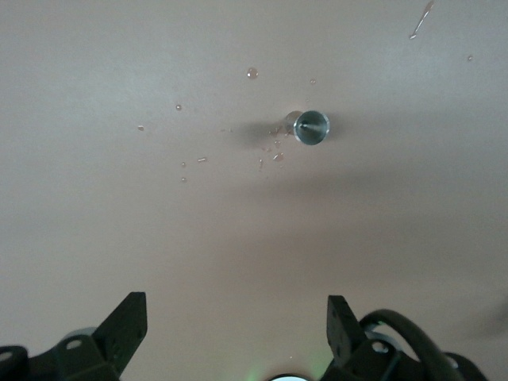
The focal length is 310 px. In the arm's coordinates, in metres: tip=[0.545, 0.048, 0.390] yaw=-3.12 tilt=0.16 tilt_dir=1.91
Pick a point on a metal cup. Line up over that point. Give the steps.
Metal cup: at (309, 126)
Spot straight below the gripper: (239, 175)
Error right in the picture ≈ 0.103 m
Error up in the picture ≈ 0.088 m
Picture right, in the arm's axes = (cos(yaw), sin(yaw)) = (cos(-3.12), sin(-3.12)) = (-1.000, -0.022)
Picture up, in the arm's axes = (-sin(yaw), cos(yaw)) = (0.022, -1.000)
Move = error right × picture right + error up × picture up = 0.103 × (-1.000, -0.022) + 0.088 × (0.022, -1.000) = (-0.101, -0.090) m
Target = tip + move = (0.545, 0.048) + (-0.101, -0.090) = (0.444, -0.042) m
Distance to move = √((-0.101)² + (-0.090)²) = 0.135 m
Lined up already (within 0.02 m)? 0.135 ≥ 0.02, so no
